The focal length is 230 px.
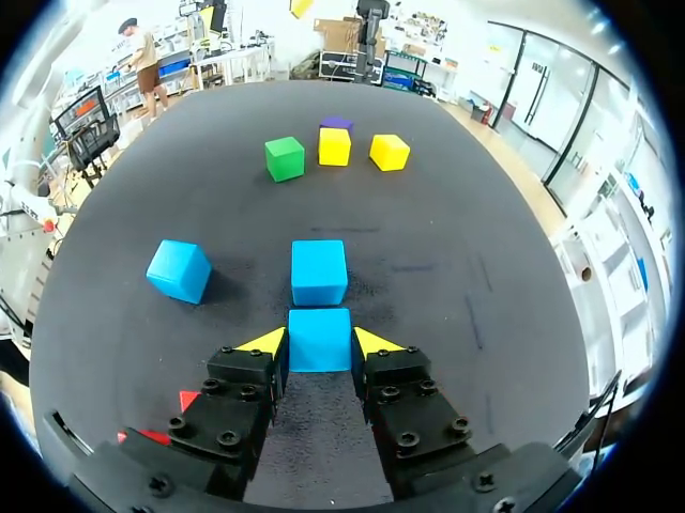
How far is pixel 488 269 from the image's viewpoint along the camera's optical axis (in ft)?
0.54

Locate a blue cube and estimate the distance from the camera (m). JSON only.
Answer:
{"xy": [320, 338], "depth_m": 0.099}

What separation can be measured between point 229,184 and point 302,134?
0.12m

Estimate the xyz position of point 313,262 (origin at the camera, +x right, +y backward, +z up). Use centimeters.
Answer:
(-0.8, -12.4, -0.7)

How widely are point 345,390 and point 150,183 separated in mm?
285

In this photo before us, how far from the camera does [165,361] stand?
0.10 metres

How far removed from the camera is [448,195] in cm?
22.0

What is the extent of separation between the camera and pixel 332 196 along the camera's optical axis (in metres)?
0.20

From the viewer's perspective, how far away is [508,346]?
4.90 inches

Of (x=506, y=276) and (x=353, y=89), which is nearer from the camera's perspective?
(x=506, y=276)

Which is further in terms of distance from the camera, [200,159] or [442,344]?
[200,159]

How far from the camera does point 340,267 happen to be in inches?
4.82

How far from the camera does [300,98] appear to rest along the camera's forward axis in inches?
13.91

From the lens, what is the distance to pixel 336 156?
221mm

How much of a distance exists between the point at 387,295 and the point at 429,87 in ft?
14.46

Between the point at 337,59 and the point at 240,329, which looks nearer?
the point at 240,329

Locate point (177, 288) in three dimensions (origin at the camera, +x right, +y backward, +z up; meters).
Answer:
(-0.089, -0.111, -0.023)

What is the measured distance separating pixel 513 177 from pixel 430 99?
2263mm
